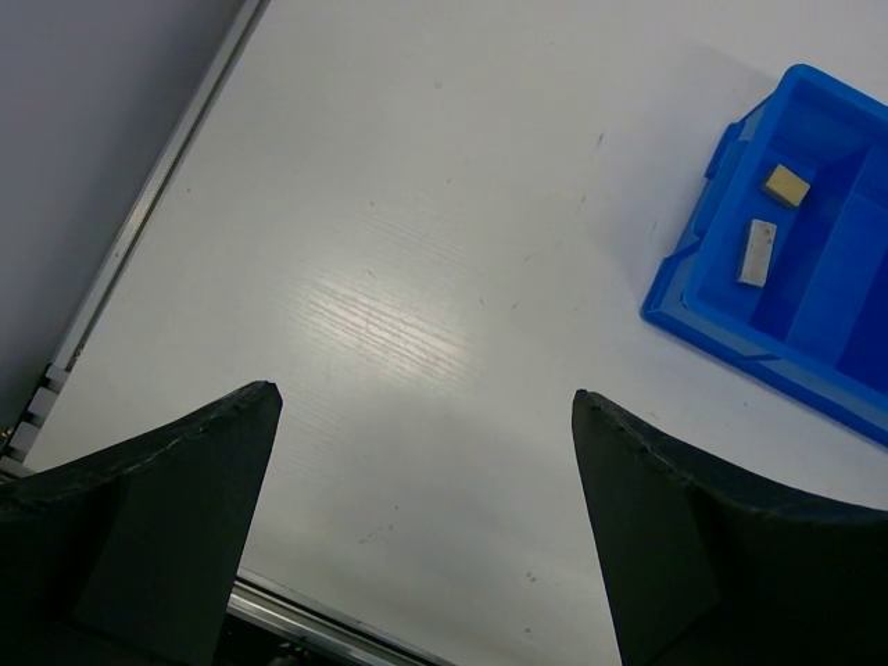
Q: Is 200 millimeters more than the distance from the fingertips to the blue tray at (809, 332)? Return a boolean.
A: False
